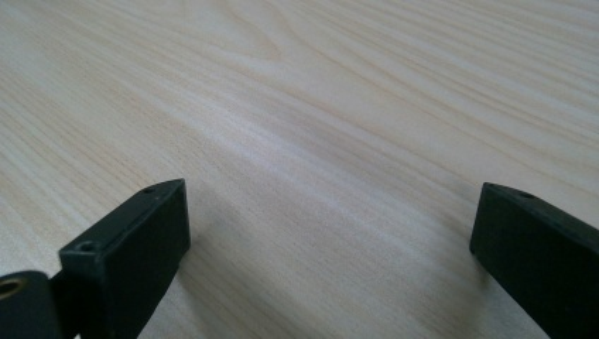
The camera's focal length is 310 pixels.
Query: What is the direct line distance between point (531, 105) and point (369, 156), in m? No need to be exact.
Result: 0.07 m.
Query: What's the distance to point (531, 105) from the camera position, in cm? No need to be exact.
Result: 12 cm.
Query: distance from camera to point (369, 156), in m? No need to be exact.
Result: 0.11 m.
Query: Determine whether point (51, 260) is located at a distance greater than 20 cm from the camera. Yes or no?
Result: No.
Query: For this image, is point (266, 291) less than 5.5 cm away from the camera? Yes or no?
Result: No.
